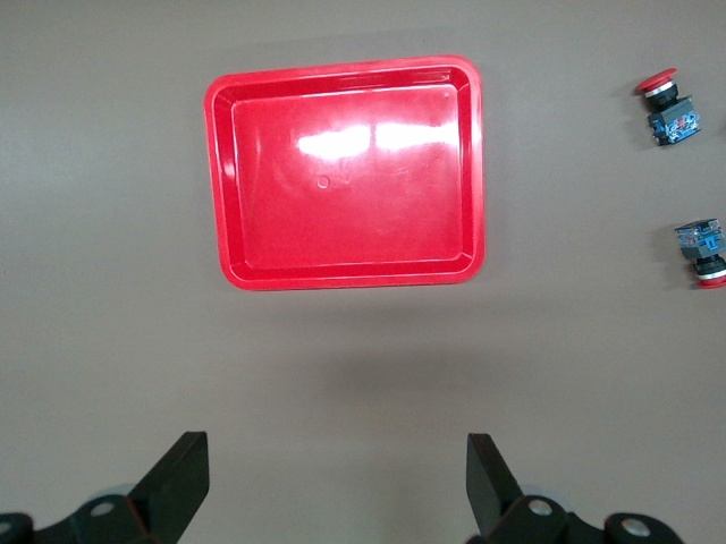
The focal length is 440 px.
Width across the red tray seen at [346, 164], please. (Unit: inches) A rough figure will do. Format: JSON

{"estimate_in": 13}

